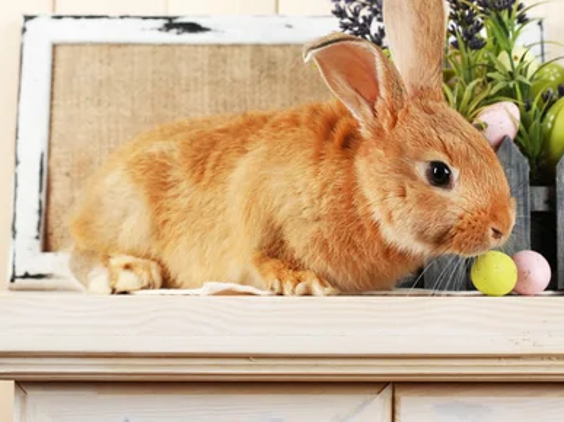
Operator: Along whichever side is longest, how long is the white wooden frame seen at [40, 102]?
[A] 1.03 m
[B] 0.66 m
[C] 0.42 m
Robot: [C] 0.42 m
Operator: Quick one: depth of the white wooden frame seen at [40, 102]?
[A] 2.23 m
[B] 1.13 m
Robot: [B] 1.13 m
